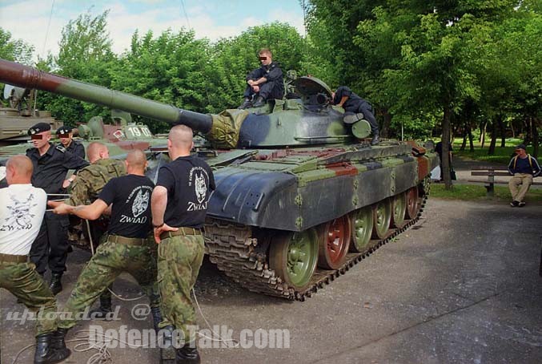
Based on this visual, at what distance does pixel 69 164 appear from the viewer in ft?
21.1

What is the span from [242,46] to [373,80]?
11.7 m

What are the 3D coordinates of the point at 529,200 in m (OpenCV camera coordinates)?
(6.75, 0.47, 13.31)

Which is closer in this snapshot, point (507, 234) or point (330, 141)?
point (330, 141)

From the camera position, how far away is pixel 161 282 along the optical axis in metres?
4.06

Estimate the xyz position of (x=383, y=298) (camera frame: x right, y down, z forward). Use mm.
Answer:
(1338, 1381, 6043)

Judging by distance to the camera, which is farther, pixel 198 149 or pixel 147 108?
pixel 198 149

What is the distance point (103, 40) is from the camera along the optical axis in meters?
29.7

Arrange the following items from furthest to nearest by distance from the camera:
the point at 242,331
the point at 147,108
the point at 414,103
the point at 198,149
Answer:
the point at 414,103 → the point at 198,149 → the point at 147,108 → the point at 242,331

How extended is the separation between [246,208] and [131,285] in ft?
8.40

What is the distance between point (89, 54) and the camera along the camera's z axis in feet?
99.3

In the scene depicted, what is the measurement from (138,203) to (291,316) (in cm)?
216

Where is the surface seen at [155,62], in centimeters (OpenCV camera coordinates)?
(-519, -535, 2292)

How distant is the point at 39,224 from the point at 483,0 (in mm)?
11912

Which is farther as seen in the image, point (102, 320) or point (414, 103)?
point (414, 103)

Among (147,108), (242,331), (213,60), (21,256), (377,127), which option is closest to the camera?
(21,256)

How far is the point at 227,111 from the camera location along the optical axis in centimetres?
762

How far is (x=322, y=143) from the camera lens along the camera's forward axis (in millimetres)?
7820

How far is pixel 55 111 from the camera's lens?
87.5ft

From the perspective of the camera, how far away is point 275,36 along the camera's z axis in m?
28.5

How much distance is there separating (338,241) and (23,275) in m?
4.40

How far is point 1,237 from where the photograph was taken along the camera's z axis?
13.3 feet

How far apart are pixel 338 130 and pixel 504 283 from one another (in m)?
3.30
